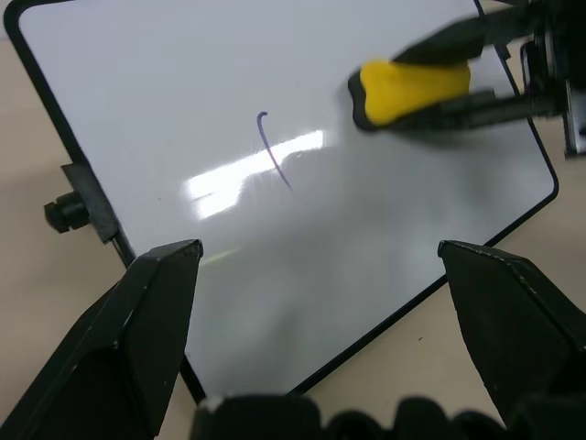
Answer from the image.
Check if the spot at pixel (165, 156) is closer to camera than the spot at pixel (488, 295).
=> Nope
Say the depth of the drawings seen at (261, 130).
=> Approx. 7 inches
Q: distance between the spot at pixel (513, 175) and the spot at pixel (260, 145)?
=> Approx. 7 inches
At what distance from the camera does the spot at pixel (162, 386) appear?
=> Approx. 3 inches
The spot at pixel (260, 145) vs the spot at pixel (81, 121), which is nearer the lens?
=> The spot at pixel (81, 121)
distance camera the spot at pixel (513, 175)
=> Approx. 9 inches
